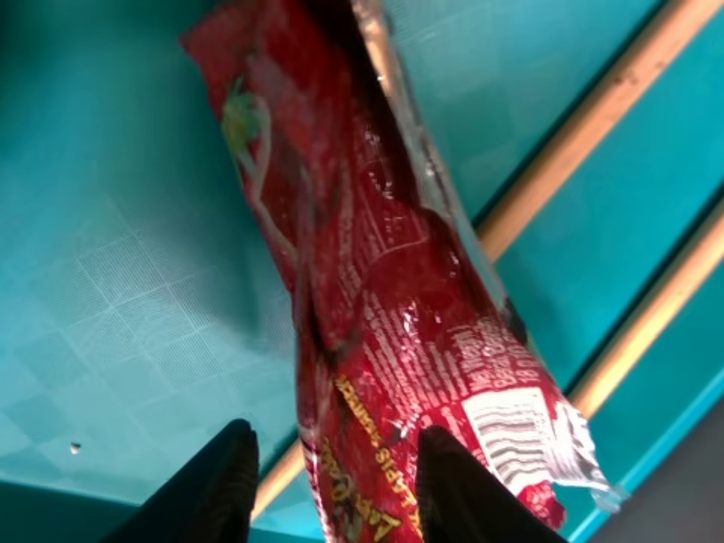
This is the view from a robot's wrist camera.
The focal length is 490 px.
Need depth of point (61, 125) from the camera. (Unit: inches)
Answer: approximately 3.3 inches
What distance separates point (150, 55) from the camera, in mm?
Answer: approximately 81 millimetres
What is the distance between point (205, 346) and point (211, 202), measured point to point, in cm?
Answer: approximately 3.3 centimetres
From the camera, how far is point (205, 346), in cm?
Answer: approximately 10.7 centimetres
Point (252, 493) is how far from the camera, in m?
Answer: approximately 0.094 metres
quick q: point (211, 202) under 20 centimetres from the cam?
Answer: yep
